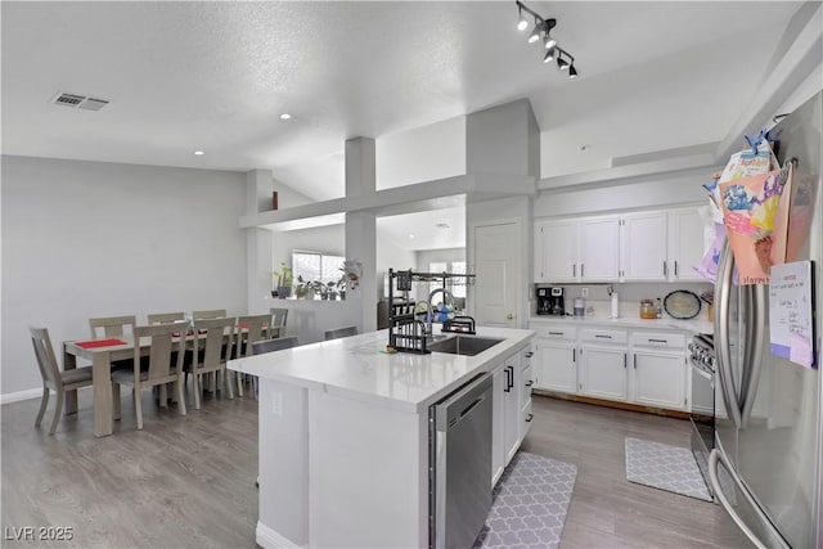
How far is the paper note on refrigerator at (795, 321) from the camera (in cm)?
100.4
